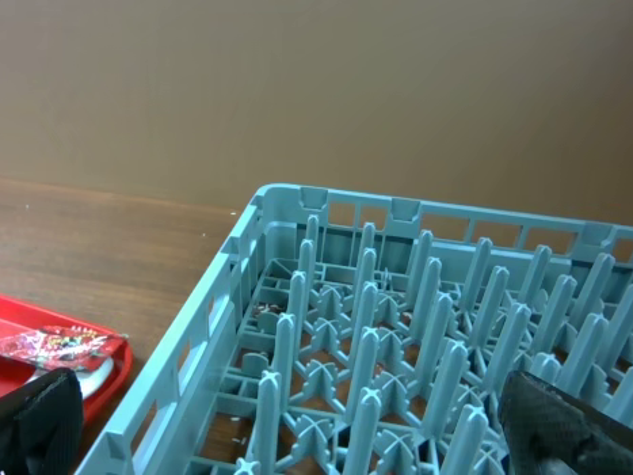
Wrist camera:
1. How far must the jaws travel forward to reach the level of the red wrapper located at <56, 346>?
0.200 m
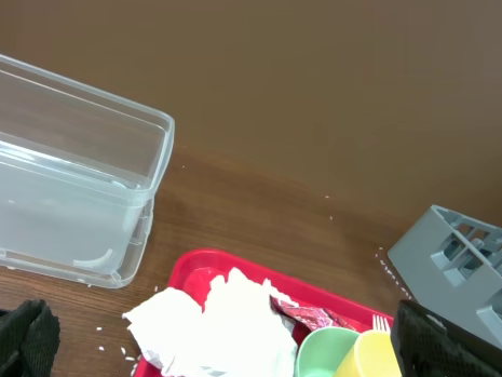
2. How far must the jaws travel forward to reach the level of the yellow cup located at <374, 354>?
0.110 m
